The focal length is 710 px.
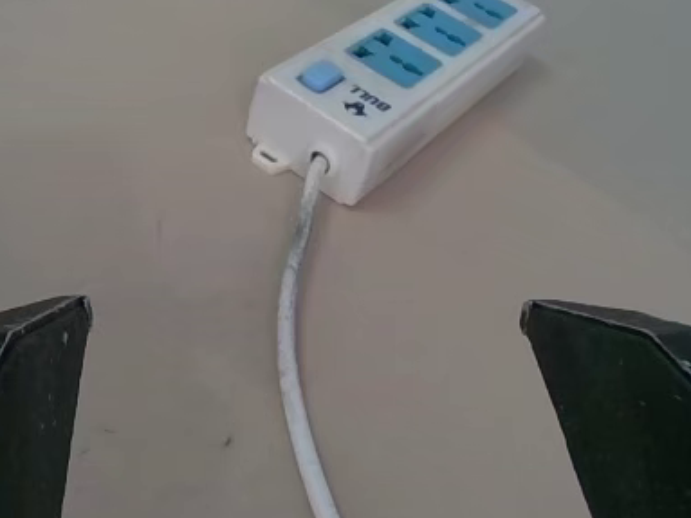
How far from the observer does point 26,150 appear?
0.844ft

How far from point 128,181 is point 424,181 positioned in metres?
0.13

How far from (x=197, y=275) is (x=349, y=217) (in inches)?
2.79

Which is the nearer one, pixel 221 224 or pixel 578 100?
pixel 221 224

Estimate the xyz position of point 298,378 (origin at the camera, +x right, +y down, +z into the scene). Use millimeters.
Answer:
(-15, 38, 231)

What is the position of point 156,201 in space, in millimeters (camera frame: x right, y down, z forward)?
(-71, -22, 261)

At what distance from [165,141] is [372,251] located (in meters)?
0.10

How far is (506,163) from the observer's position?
34.8 cm

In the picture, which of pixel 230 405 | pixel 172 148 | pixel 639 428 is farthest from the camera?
pixel 172 148

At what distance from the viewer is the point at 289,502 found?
20.3 cm

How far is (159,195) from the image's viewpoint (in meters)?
0.26

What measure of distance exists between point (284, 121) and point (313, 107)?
0.02 metres

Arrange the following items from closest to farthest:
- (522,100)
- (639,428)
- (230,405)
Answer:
(639,428)
(230,405)
(522,100)

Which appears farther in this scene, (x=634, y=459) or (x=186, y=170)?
(x=186, y=170)

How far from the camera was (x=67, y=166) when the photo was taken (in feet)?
0.85

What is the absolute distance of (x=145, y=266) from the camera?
24.0 centimetres

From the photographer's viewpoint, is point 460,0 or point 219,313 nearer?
point 219,313

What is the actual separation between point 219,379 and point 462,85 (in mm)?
167

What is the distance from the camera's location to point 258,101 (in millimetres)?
281

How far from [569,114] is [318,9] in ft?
0.48

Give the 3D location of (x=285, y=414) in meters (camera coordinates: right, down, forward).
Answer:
(-0.019, 0.048, 0.221)

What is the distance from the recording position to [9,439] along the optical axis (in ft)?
0.22

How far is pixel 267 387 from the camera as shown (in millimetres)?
225
